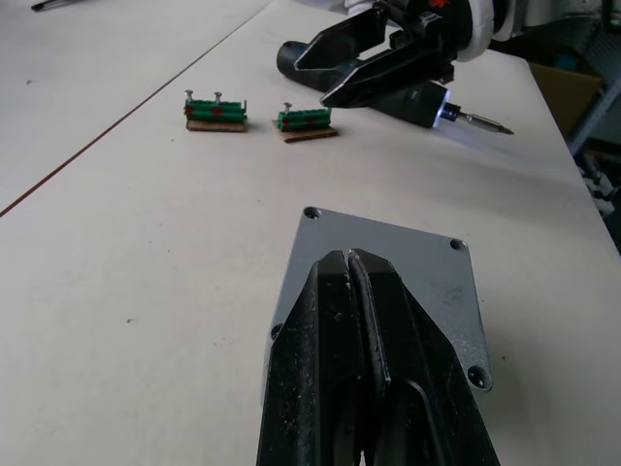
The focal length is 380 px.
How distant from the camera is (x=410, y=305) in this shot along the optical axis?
7.1 centimetres

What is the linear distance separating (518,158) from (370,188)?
0.162 metres

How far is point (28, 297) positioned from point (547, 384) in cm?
25.7

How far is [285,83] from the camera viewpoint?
1.234 feet

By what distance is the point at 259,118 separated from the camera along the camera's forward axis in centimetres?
32.4

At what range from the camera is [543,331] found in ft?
0.686

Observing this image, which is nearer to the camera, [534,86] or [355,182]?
[355,182]

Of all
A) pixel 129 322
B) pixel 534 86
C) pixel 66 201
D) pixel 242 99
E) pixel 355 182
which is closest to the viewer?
pixel 129 322

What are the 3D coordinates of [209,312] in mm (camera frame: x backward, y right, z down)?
(-189, -50, 40)

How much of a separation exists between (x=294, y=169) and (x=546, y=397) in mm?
204

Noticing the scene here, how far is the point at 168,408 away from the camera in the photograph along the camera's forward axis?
15.5 centimetres

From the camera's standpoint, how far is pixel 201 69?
37.0 cm

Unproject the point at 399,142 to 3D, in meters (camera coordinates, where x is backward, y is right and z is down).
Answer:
(-0.329, 0.077, -0.077)

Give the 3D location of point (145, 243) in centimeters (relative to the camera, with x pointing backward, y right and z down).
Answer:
(-21.3, -9.2, 0.7)

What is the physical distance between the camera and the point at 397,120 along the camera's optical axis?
13.98 inches

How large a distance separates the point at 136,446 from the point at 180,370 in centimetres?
3.2

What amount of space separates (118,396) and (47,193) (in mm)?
142

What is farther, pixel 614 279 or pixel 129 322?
pixel 614 279

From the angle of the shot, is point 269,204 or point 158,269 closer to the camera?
point 158,269

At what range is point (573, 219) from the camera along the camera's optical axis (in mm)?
289

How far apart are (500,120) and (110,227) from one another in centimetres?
37.0

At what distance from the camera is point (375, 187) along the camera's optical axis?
0.278 meters

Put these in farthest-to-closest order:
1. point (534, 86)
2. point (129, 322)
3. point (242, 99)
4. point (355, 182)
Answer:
point (534, 86), point (242, 99), point (355, 182), point (129, 322)
